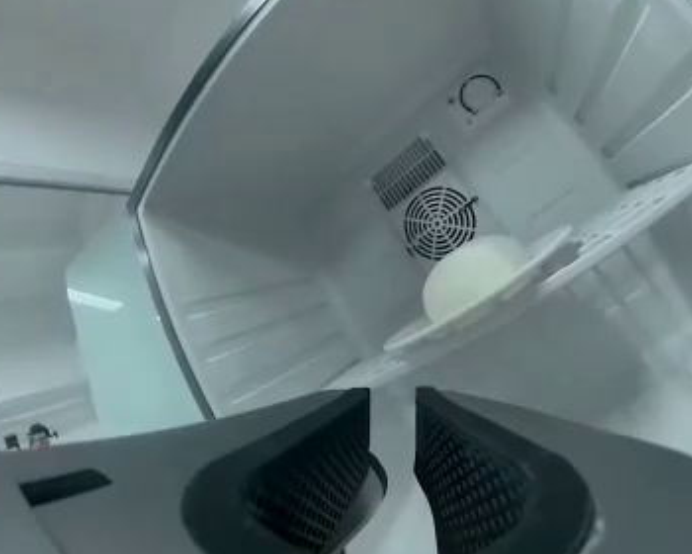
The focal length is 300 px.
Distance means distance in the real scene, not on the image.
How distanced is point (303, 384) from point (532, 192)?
0.302 metres

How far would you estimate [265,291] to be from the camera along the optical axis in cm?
32.8

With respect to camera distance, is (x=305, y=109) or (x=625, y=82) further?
(x=305, y=109)

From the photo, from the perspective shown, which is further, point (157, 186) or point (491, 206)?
point (491, 206)

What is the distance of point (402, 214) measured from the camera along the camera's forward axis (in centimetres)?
33.7

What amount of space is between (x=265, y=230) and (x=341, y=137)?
14.9 cm

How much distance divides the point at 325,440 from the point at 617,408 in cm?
29.0

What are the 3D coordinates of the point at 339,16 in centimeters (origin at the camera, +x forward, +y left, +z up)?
(17.4, 1.0, 18.9)

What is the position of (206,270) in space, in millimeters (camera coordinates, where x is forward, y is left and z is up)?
(287, 137, 5)

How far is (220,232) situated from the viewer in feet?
1.053

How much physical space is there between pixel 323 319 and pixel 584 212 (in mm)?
312

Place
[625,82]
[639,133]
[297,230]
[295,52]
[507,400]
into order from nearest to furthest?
[625,82]
[639,133]
[295,52]
[507,400]
[297,230]

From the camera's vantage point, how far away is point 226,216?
32.4cm

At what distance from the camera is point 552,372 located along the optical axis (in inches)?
10.71

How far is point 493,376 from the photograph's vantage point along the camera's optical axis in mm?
309

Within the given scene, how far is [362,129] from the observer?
1.032 feet

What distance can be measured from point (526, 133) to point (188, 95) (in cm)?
31.5

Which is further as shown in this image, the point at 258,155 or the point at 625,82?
the point at 258,155

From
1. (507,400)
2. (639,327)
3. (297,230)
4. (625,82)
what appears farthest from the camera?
(297,230)

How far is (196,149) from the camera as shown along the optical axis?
0.234 meters

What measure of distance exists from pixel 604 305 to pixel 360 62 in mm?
331

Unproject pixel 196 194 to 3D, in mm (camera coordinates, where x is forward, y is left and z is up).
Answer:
(279, 149, 78)

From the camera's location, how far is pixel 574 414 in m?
0.247
